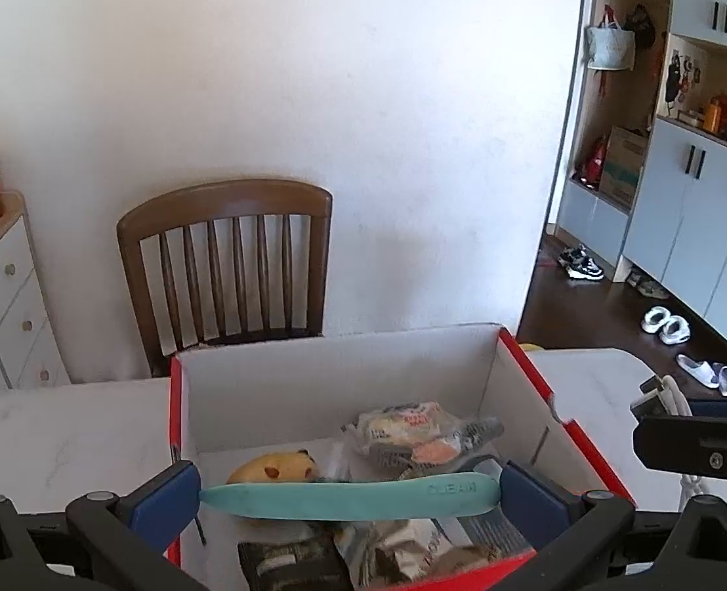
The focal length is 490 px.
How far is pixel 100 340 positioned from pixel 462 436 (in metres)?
1.050

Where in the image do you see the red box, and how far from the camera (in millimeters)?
[584, 436], 308 millimeters

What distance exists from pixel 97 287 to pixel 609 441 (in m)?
1.076

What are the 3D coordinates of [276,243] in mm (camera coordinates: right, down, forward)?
(-192, -117, 1075)

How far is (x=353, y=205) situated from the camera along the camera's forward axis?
111.9 cm

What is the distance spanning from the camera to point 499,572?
0.736 ft

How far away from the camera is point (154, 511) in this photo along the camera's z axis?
3.98 inches

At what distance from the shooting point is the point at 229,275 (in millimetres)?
1068

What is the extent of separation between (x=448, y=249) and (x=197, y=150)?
656mm

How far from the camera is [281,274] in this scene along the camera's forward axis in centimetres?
110.3

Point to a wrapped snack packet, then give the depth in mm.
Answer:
[408,427], 370 mm

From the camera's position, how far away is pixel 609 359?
57.8cm

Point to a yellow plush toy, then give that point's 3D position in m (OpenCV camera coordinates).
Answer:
(273, 469), at (-0.065, 0.125, 0.335)

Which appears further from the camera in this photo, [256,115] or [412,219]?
[412,219]

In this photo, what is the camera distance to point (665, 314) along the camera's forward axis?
2.067 m

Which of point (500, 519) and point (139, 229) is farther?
point (139, 229)

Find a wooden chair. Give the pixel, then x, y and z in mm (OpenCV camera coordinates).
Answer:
(223,258), at (-306, -84, 1047)

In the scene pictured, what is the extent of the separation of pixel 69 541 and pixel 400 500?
9.0 cm

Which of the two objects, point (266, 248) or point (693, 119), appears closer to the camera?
point (266, 248)

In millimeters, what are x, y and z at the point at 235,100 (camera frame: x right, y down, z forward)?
(-258, -407, 930)

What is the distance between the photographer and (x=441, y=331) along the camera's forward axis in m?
0.404
